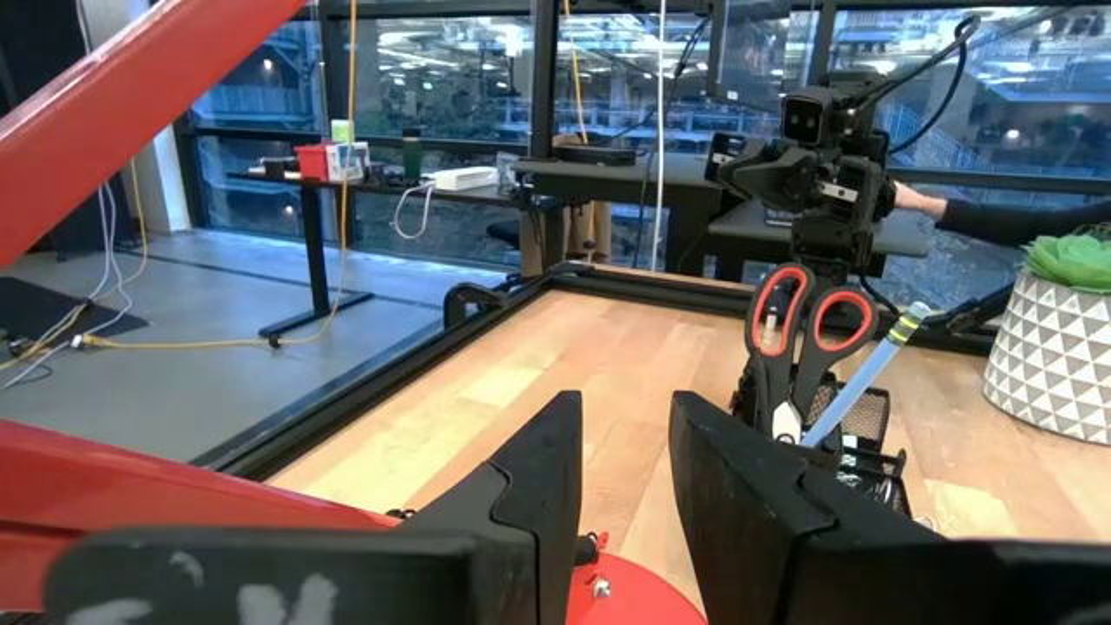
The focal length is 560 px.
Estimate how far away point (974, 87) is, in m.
2.759
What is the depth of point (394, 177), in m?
2.300
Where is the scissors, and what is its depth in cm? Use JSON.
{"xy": [785, 401], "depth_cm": 34.2}
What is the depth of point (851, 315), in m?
0.368
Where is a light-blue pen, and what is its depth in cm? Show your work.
Position in the image: (915, 313)
Endpoints: (809, 445), (924, 304)
Span in pixels = √((924 − 809)² + (445 − 304)²) = 182 px
Physical span ≈ 8.3 cm
Depth = focal length × physical span / span in pixels = 560 × 8.3 / 182 = 25.5 cm
